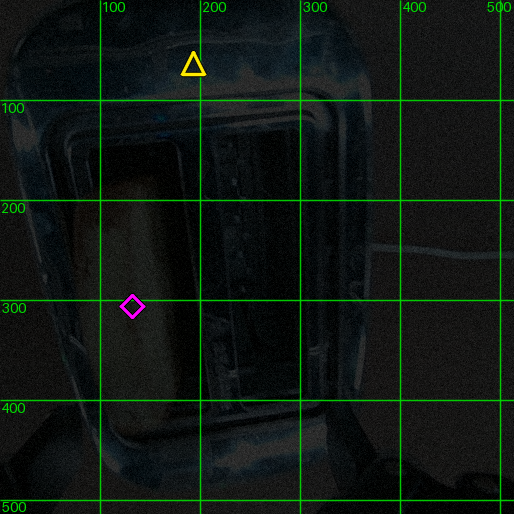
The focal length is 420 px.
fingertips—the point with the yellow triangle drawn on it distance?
5.2 inches
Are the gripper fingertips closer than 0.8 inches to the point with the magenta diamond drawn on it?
no
